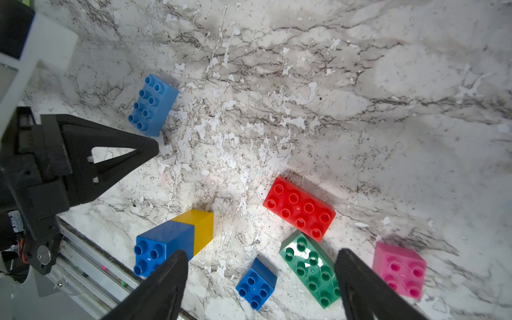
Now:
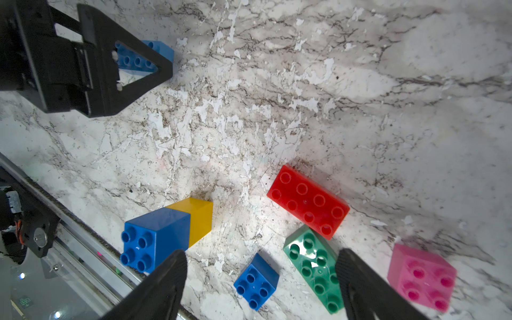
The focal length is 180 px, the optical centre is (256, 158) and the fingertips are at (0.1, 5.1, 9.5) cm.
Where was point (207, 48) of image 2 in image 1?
[204, 72]
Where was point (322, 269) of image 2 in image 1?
[314, 268]
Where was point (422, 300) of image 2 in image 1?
[400, 290]
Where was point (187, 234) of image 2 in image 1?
[191, 244]
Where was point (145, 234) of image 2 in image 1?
[156, 246]
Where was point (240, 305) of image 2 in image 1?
[242, 307]
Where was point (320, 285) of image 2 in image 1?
[313, 283]
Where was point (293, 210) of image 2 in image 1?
[286, 217]
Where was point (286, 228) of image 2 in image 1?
[282, 234]
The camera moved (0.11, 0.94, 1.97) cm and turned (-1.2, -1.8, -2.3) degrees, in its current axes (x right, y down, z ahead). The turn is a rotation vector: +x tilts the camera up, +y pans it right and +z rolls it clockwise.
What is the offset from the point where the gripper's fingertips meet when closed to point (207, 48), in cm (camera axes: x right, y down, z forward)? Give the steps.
Same point in image 1: (204, 72)
Lens distortion: small
Without the rotation = (204, 72) rotated by (1.2, 1.8, 2.3) degrees = (213, 66)
Shift in y = 66 - 48 = 18 px
Pixels from centre = 66 - 158 = -92 px
Depth = (focal length × move down - pixels from centre × move ahead) / shift = (180 × 0.94 - (-92) × 1.97) / 18 = (169.2 - (-181.24)) / 18 = 350.44 / 18 = 19.5 cm
Right of the camera ≈ -5.3 cm
Down from the camera ≈ -11.2 cm
From the fingertips = (right, down, depth) - fingertips = (-5.3, -11.2, 19.5) - (0.1, 5.1, 9.5) = (-5.4, -16.3, 10.0) cm
Is that point where the fingertips would close? no
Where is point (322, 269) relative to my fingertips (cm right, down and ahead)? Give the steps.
Same point in image 1: (314, 268)
Lens distortion: small
Without the rotation = (314, 268) rotated by (1.2, 1.8, 2.3) degrees = (315, 266)
Shift in x = 315 - 322 = -7 px, too small to triangulate
Depth by eye ≈ 15.3 cm
Right of the camera ≈ 5.6 cm
Down from the camera ≈ 8.8 cm
From the fingertips = (right, down, depth) - fingertips = (5.6, 8.8, 15.3) - (0.1, 5.1, 9.5) = (5.5, 3.7, 5.8) cm
Is that point where the fingertips would close? no
